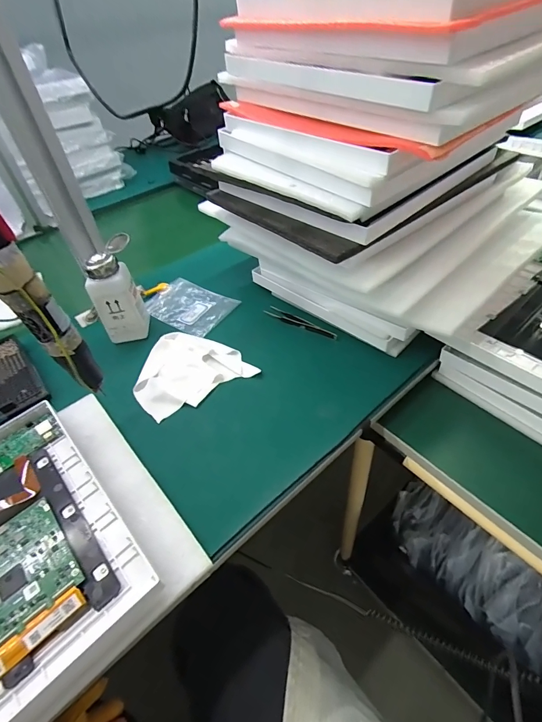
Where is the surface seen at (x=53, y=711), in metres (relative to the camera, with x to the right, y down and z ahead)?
(-0.153, 0.246, 0.256)

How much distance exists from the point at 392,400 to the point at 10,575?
40.1 centimetres

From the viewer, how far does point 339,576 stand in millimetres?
904

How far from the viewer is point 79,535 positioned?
1.057ft

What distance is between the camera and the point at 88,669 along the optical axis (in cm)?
26.5

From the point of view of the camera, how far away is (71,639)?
0.272m

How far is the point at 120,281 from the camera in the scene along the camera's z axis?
1.512 feet

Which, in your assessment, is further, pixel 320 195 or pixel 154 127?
pixel 154 127

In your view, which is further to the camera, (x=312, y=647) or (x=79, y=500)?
(x=312, y=647)

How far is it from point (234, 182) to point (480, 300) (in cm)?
32.7

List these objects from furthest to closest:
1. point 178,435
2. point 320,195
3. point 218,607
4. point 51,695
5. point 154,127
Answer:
point 154,127
point 218,607
point 178,435
point 320,195
point 51,695

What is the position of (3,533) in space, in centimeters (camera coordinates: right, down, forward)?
(-23.6, 15.2, 32.1)

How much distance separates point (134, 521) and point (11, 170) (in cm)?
74.0

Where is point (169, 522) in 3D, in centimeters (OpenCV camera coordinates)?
(-9.5, 15.1, 34.1)

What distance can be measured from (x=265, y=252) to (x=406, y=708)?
1.025 meters

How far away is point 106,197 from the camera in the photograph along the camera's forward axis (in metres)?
0.864

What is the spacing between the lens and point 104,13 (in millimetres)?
697

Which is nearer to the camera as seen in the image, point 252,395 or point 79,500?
point 79,500

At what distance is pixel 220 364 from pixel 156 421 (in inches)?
4.37

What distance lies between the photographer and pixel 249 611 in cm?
56.7

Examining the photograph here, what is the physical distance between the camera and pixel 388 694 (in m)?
0.831

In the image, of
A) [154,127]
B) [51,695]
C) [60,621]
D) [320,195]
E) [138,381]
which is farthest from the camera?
[154,127]

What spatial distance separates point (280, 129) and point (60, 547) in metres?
0.475
